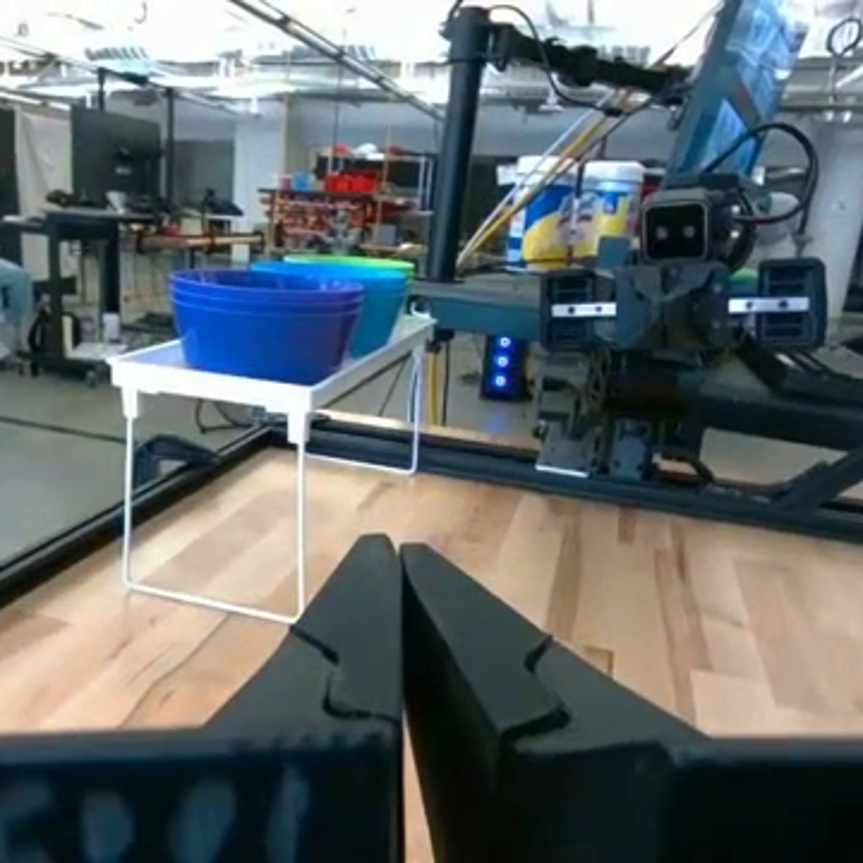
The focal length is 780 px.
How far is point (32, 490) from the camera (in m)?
2.595
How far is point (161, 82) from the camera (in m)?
4.769
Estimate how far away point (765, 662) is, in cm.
46.3
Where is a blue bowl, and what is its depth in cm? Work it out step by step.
Location: (272, 346)
Edges: (181, 338), (346, 349)
Apparent size = √((346 - 181)² + (349 - 338)²) = 165 px
True size ≈ 10.6 cm
Distance from the camera = focal length · true size / apparent size = 780 · 10.6 / 165 = 50.1 cm
